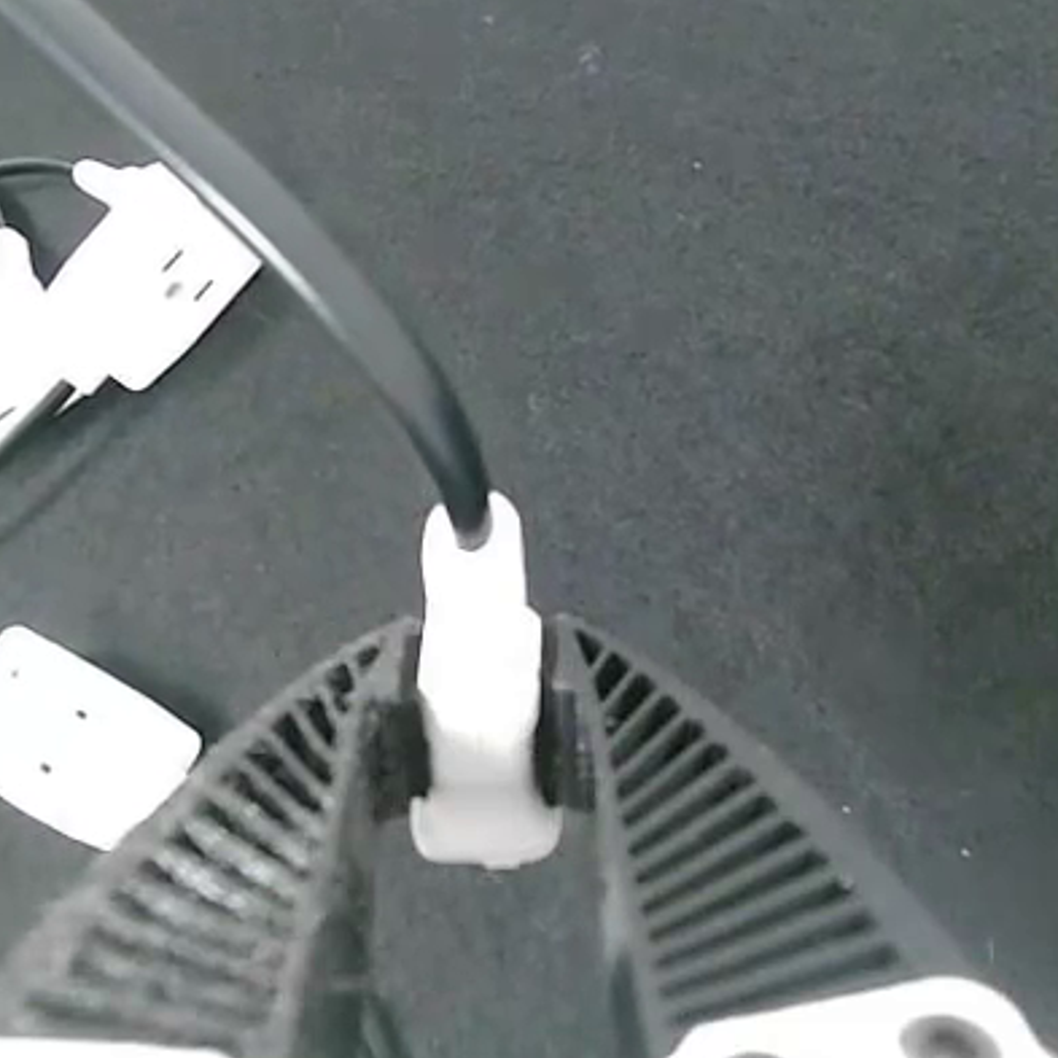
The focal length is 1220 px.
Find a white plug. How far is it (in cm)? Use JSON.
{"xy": [480, 720], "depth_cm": 12.5}
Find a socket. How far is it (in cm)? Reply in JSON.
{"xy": [68, 733], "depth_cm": 24.3}
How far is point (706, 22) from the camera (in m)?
0.280
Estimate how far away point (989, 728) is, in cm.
19.9
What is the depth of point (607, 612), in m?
0.229
